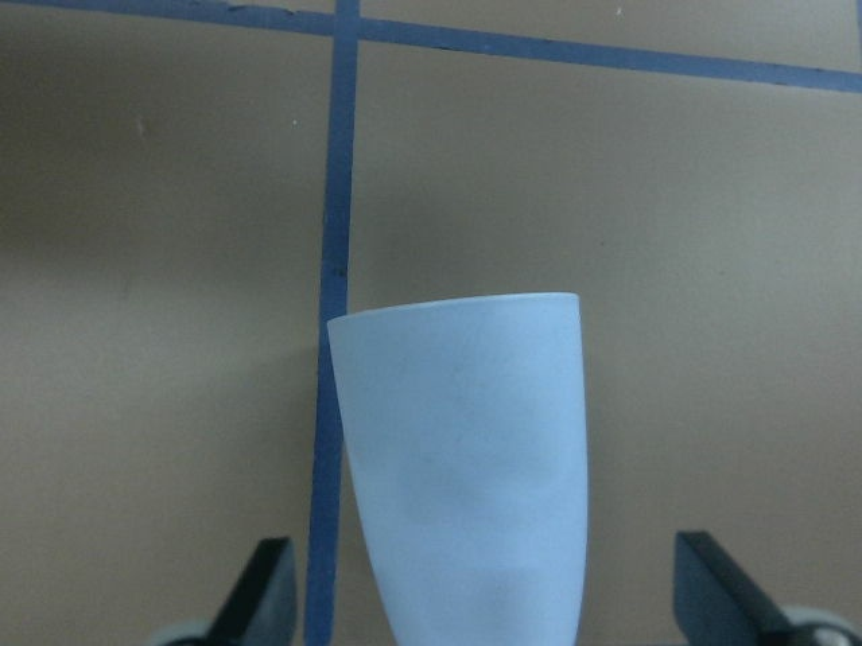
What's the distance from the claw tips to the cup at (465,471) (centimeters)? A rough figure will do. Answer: around 2 cm
